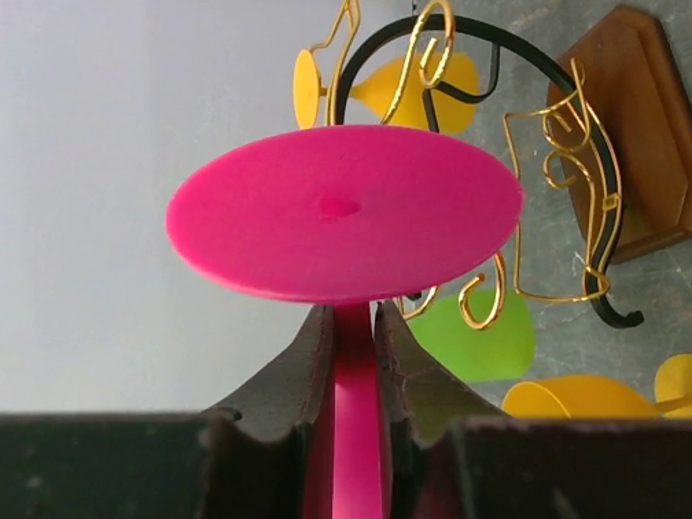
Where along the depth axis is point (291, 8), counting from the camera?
32.4 in
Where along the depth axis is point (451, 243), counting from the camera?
4.1 in
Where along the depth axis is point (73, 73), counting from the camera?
28.9 in
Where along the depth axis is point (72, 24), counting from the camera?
28.6 in
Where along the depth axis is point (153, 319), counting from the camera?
32.2 in
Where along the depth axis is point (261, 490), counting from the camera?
1.9 in
